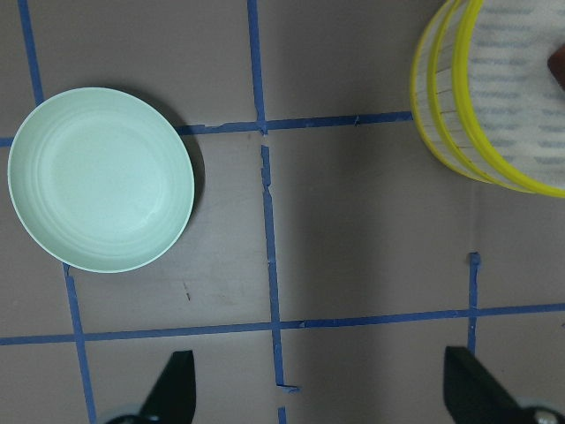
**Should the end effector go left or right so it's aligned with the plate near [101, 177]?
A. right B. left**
B

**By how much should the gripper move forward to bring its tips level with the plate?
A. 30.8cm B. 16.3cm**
A

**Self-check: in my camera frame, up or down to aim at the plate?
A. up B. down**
A

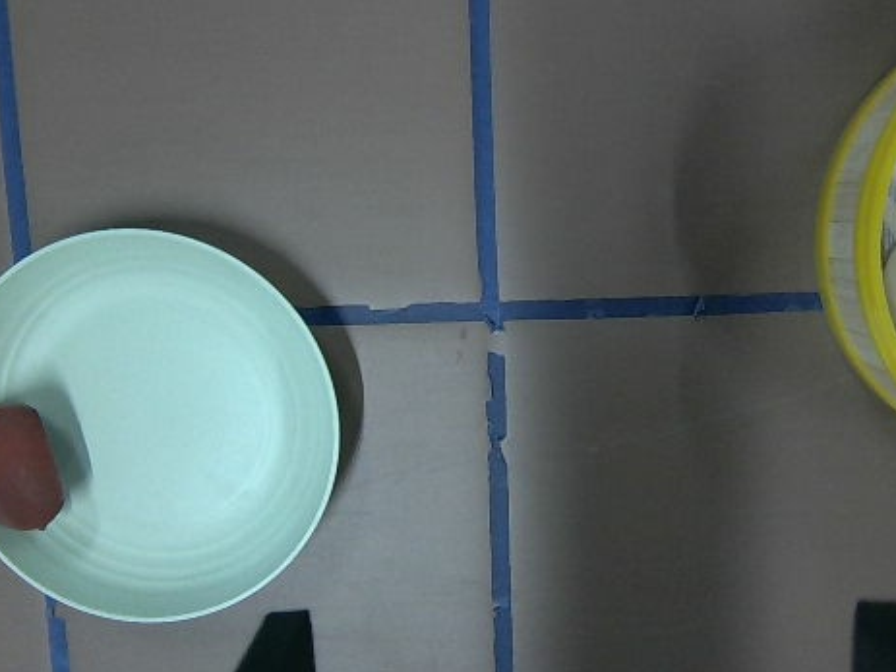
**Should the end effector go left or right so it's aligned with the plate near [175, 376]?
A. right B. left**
B

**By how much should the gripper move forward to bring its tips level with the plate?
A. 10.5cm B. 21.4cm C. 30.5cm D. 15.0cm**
C

